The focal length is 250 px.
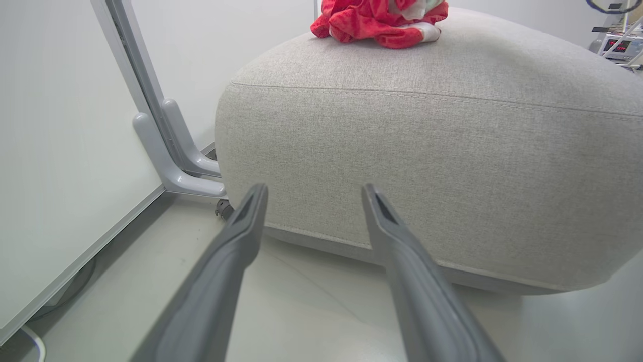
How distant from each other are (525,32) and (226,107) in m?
0.423

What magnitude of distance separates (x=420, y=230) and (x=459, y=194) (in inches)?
2.69

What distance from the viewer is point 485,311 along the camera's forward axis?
376 mm

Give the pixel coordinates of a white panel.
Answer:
(49, 151)

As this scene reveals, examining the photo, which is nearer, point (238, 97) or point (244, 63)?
point (238, 97)

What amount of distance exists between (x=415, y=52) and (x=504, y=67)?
0.093 meters

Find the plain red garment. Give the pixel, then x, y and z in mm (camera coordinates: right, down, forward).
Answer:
(374,20), at (65, -184, 289)

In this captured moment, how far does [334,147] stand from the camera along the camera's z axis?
27.7 centimetres

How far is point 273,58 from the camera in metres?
0.335

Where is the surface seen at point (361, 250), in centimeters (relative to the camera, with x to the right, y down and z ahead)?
(6.0, 11.6, 36.4)

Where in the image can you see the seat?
(427, 151)

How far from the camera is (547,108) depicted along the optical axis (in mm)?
216

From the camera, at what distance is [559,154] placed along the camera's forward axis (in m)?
0.214

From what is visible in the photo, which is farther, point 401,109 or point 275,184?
point 275,184

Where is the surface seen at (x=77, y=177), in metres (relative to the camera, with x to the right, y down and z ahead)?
(-0.402, 0.007, 0.385)

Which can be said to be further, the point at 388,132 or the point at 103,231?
the point at 103,231

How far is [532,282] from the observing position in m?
0.292

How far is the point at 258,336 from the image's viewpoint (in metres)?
0.370

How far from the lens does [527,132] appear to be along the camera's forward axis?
21.9 centimetres

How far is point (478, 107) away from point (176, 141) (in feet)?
1.963
